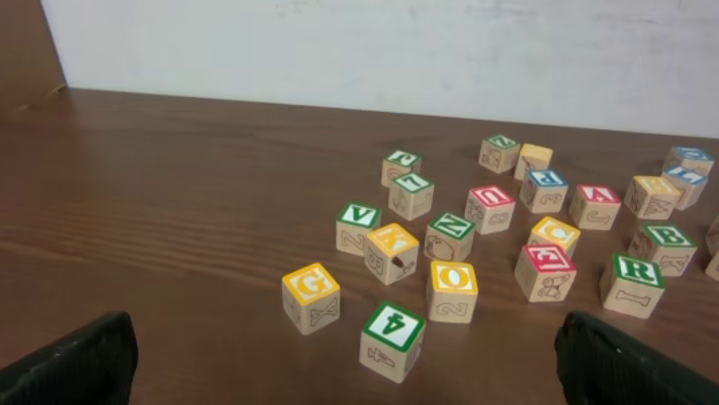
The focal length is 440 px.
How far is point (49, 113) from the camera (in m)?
0.597
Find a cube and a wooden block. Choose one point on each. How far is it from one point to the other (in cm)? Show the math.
Cube: pixel (630, 283), depth: about 30.0 cm
Wooden block: pixel (391, 334), depth: about 25.8 cm
Gap in the image plane: about 17.2 cm
Depth gap = 30.0 - 25.8 = 4.2 cm
Straight-line distance = sqrt(gap in the image plane^2 + depth gap^2) = sqrt(17.2^2 + 4.2^2) = 17.7 cm
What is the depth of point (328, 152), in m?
0.511
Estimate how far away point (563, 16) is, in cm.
52.3
